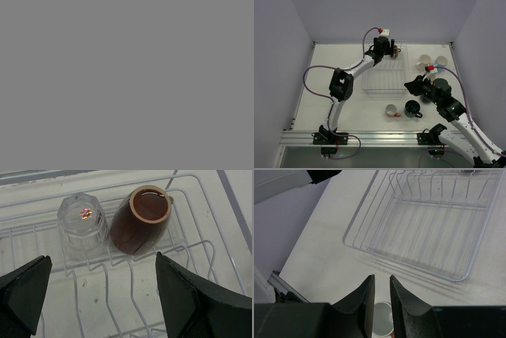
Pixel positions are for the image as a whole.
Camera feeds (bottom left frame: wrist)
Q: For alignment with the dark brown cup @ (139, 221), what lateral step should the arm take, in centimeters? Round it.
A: right 3 cm
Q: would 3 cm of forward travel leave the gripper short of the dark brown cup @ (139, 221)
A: yes
